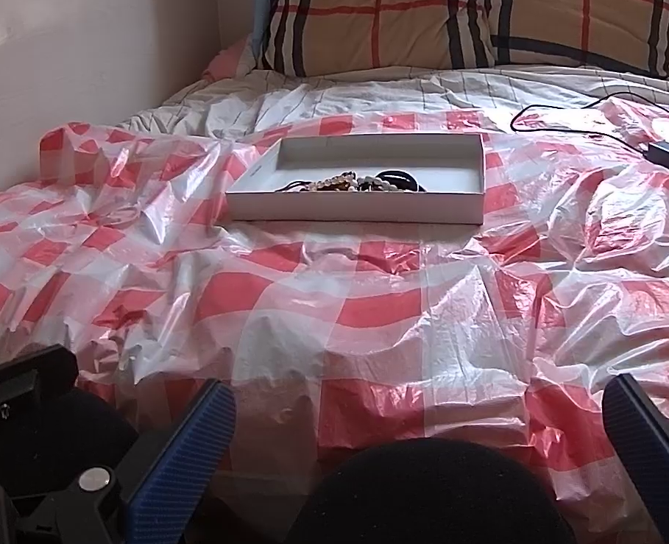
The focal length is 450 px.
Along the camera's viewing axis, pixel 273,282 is 34.7cm out.
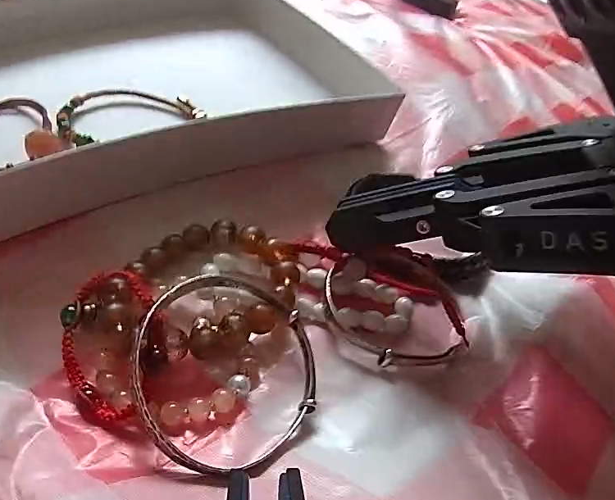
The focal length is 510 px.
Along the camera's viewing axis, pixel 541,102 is 40.9cm out.
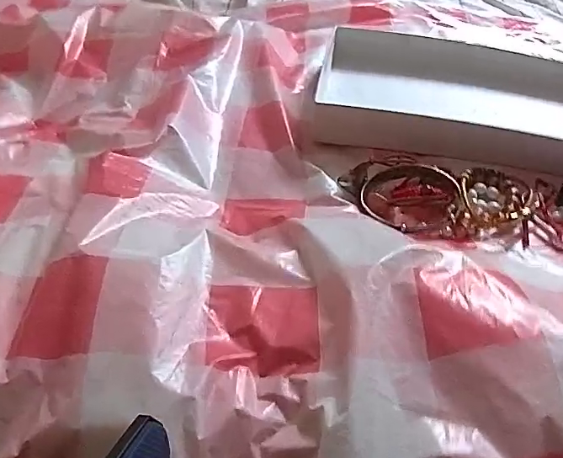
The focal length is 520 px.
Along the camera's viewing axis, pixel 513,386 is 20.2cm out.
